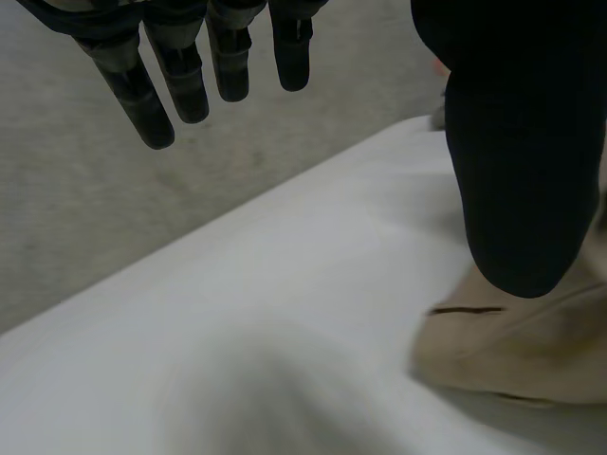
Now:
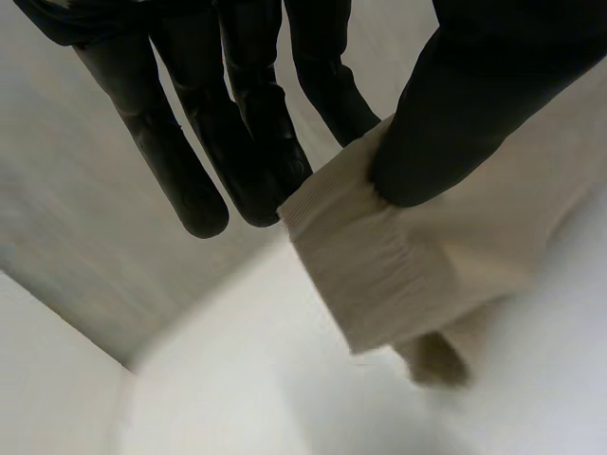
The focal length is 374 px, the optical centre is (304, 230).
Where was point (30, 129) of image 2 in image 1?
out of view
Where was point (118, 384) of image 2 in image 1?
out of view
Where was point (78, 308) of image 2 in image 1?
out of view
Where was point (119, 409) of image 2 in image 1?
out of view
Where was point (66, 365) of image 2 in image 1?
out of view
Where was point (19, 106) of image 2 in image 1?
out of view
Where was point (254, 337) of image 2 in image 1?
out of view
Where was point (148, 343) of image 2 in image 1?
out of view
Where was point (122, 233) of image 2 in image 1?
out of view
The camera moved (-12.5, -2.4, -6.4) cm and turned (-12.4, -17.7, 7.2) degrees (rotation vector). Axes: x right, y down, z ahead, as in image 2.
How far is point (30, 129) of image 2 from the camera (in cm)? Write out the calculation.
Same point in image 1: out of view, so can't triangulate
Depth: about 56.4 cm
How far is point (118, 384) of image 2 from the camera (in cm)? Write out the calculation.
Same point in image 1: out of view, so can't triangulate
Depth: about 67.5 cm
